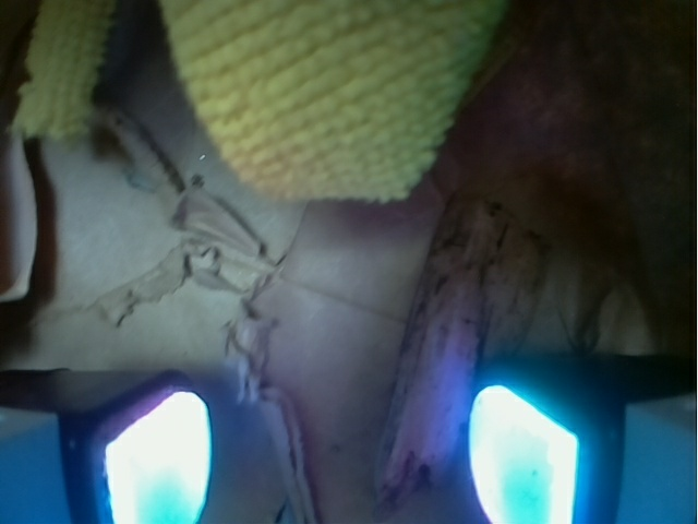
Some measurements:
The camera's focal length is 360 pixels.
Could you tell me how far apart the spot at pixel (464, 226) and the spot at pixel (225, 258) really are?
Roughly 5 cm in a straight line.
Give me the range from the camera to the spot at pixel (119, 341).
Roughly 8 cm from the viewpoint.
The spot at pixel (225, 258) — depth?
Approximately 8 cm.
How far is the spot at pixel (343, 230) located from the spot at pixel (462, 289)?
My estimate is 3 cm.
